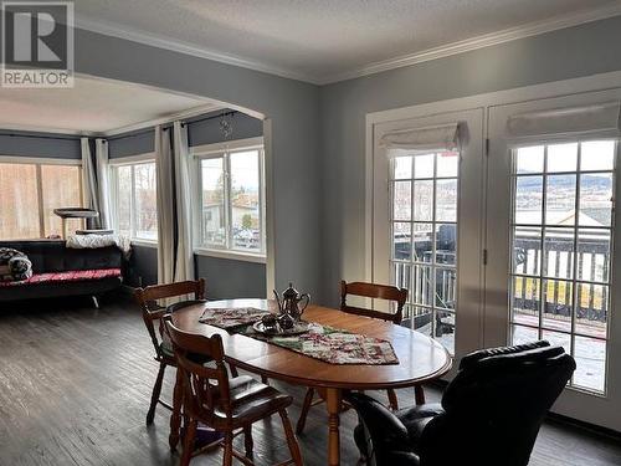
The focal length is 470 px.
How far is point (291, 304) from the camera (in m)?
2.512
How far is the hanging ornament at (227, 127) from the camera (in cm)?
514.5
